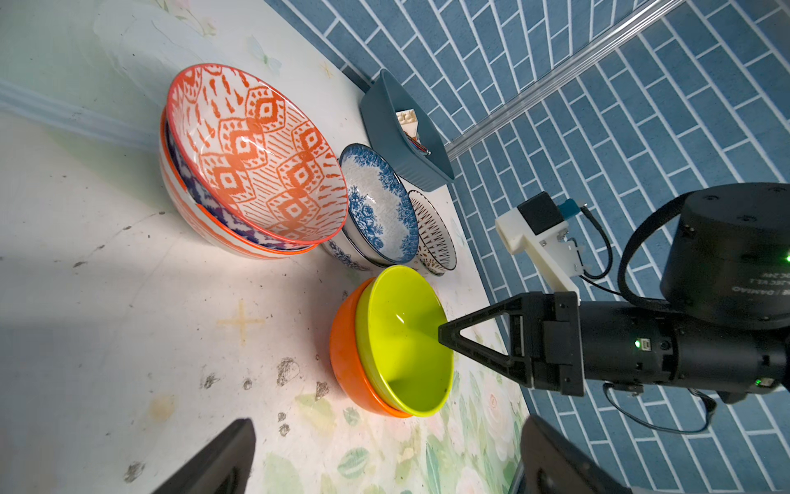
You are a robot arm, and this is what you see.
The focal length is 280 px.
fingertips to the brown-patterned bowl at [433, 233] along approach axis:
0.32 metres
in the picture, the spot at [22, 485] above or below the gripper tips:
below
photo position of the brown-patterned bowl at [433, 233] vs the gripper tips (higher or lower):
higher
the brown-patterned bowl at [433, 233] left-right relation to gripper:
right
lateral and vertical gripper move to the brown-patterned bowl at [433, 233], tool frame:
right 0.07 metres / down 0.06 metres
